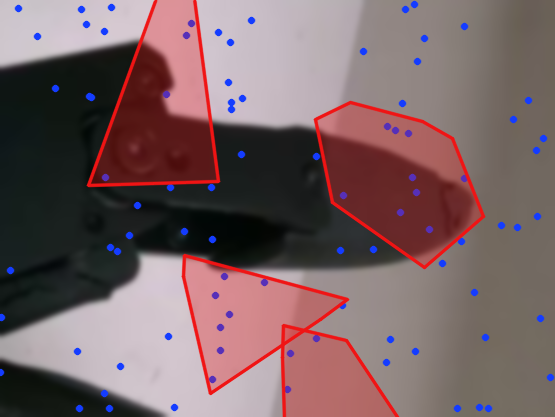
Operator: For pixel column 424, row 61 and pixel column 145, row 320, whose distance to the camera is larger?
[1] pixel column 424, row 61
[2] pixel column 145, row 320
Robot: [1] pixel column 424, row 61
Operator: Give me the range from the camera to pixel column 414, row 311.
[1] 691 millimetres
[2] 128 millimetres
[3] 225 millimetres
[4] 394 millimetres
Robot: [1] 691 millimetres
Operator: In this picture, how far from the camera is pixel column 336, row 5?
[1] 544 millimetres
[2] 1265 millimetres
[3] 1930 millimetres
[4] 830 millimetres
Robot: [1] 544 millimetres
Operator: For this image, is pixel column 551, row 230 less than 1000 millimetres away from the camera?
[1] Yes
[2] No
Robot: [1] Yes
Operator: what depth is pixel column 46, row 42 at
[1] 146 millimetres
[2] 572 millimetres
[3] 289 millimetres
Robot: [3] 289 millimetres
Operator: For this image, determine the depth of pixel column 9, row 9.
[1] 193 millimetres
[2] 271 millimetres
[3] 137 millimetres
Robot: [2] 271 millimetres
